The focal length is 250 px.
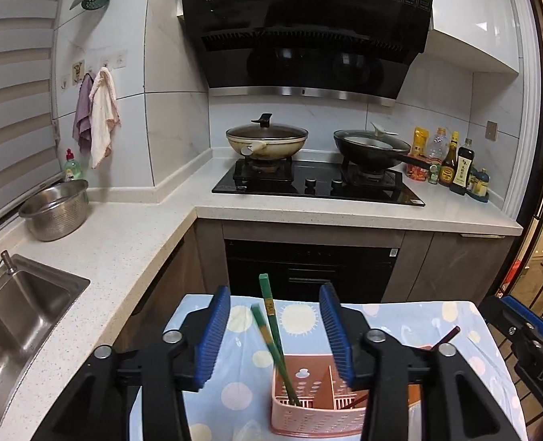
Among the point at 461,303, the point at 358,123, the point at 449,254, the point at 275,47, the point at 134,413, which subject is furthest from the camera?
the point at 358,123

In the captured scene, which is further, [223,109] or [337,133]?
[223,109]

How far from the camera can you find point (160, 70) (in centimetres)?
63.0

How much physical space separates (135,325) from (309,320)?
349 mm

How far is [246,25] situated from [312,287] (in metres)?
0.982

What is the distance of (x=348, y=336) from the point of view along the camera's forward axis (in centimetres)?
7.7

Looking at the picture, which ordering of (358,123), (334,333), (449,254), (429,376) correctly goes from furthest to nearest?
(358,123)
(449,254)
(334,333)
(429,376)

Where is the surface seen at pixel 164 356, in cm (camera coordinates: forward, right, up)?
(6.4, -3.4, -4.3)

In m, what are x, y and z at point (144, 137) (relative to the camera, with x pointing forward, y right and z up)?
(0.644, -0.383, 0.251)

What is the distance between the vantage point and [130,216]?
25.84 inches

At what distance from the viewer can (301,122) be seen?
1.129 metres

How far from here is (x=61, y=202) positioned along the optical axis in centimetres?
50.7

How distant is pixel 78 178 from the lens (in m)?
0.684

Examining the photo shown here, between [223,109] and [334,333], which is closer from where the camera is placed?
[334,333]

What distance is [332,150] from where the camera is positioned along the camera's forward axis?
3.869 feet

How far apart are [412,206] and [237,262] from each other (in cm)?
64.9

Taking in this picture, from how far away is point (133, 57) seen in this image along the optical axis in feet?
1.718

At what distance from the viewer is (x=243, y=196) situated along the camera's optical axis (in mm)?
791

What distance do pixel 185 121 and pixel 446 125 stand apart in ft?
4.291

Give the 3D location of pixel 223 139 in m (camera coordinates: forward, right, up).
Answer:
(1.207, -0.247, 0.419)

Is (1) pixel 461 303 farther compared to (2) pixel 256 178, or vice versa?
(2) pixel 256 178

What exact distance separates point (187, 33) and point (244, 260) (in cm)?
92.0

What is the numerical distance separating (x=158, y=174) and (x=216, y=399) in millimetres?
673
